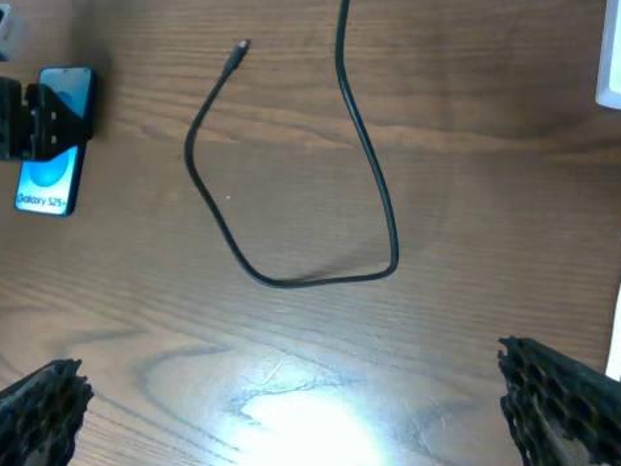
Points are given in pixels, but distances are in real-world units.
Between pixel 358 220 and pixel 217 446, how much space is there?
221 millimetres

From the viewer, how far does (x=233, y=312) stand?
36.1cm

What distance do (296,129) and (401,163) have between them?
0.306ft

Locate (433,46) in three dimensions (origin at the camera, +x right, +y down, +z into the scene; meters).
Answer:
(0.097, -0.148, 0.346)

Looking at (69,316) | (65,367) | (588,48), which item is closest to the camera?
(65,367)

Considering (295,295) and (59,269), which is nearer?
(295,295)

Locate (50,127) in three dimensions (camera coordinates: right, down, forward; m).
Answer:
(-0.225, -0.092, 0.352)

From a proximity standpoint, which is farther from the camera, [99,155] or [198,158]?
[99,155]

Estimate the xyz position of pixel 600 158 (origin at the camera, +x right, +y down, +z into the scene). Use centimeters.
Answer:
(20.1, -5.2, 30.9)

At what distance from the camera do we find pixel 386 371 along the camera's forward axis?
12.86 inches

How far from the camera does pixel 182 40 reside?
404mm

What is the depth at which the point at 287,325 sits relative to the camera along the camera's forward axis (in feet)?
1.143

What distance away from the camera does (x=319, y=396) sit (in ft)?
1.103

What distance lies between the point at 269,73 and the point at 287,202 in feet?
0.390

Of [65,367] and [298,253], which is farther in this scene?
[298,253]

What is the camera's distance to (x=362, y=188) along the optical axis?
0.346 m

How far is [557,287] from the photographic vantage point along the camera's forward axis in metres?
0.307

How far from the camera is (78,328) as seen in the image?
397mm

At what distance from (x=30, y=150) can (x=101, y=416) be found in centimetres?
24.6

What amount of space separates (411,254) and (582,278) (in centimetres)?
11.3

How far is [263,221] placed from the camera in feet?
1.191

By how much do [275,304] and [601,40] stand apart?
309 mm

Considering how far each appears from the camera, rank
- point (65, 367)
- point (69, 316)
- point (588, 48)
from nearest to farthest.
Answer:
point (65, 367) < point (588, 48) < point (69, 316)
